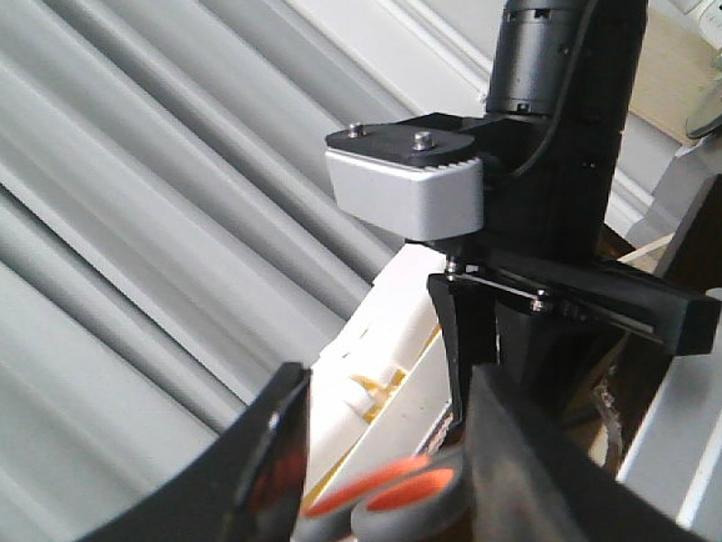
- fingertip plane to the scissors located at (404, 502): 5.0 centimeters.
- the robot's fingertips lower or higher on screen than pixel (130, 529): Higher.
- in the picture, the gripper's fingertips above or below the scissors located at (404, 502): Above.
